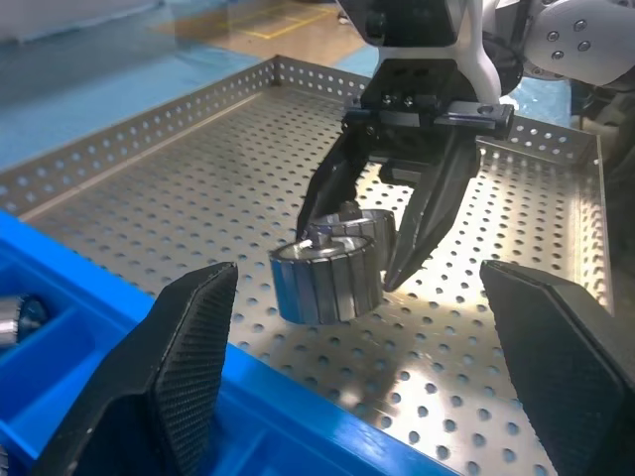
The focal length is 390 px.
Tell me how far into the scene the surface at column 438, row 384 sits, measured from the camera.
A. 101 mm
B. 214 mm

B

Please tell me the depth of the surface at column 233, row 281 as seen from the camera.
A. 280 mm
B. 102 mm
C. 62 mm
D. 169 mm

B

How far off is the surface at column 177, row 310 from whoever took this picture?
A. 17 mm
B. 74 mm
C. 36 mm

B

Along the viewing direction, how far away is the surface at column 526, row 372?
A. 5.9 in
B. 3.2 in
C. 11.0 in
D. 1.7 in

B

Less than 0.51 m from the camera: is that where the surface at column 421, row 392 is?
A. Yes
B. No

A

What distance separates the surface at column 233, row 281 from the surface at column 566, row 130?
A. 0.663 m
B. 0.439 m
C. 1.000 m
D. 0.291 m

B

